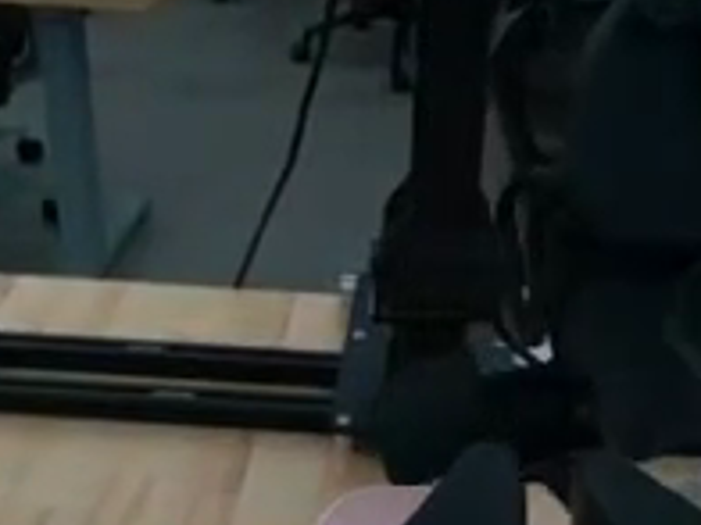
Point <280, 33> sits 449 cm from the camera.
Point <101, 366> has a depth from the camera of 86 cm.
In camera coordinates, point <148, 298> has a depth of 97 cm.
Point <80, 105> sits 258 cm from the camera.
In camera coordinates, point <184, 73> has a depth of 408 cm.
